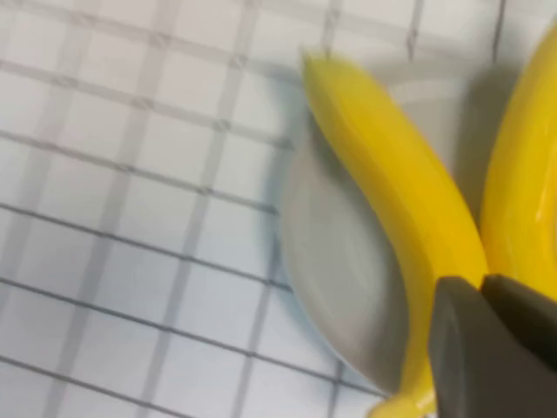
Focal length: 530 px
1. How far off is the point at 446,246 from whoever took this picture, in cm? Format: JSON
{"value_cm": 24.6}
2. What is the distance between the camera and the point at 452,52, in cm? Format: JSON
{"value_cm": 30.5}
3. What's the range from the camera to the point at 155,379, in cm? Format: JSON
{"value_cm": 28.5}
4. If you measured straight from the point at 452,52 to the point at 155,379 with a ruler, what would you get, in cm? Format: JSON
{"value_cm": 24.6}
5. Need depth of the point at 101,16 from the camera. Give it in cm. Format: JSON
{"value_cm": 31.4}
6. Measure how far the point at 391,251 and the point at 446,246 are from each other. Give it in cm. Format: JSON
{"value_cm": 4.7}
